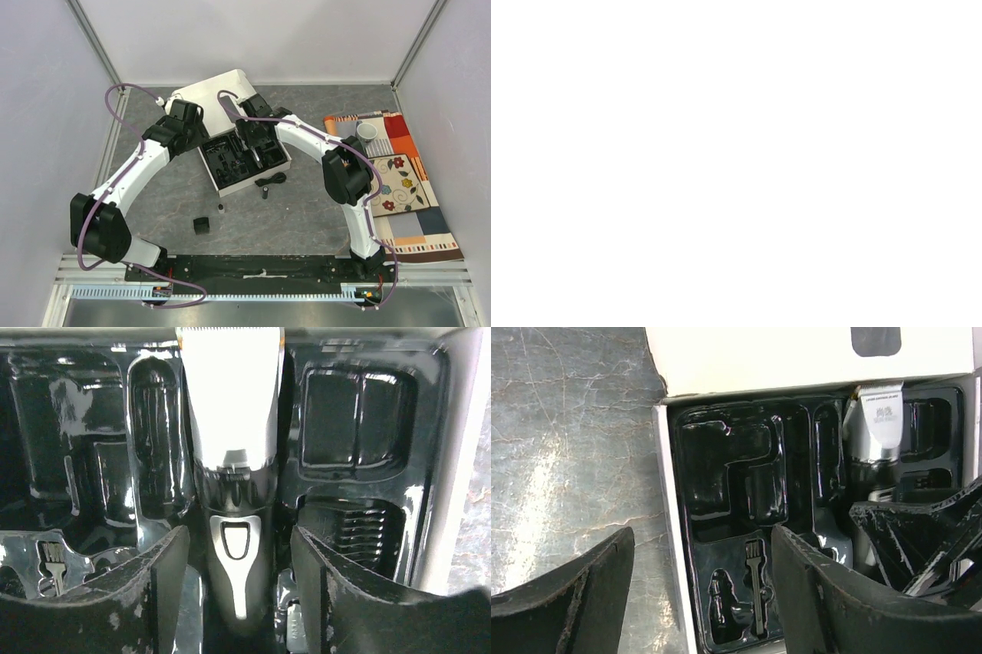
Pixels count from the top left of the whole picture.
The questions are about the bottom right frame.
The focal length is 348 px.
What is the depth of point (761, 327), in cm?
23.7
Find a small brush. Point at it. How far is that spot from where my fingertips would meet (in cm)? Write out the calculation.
Where the fingertips would meet: at (702, 535), depth ~ 14.9 cm
Small brush: at (755, 584), depth ~ 27.4 cm
Ahead = object depth - fingertip depth = 27.4 - 14.9 = 12.5 cm
Right of the fingertips ~ 4.0 cm
Down from the fingertips ~ 5.4 cm
Distance = sqrt(ahead**2 + right**2 + down**2) = sqrt(12.5**2 + 4.0**2 + 5.4**2) = 14.2 cm
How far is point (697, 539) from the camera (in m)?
0.258
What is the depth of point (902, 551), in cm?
22.4
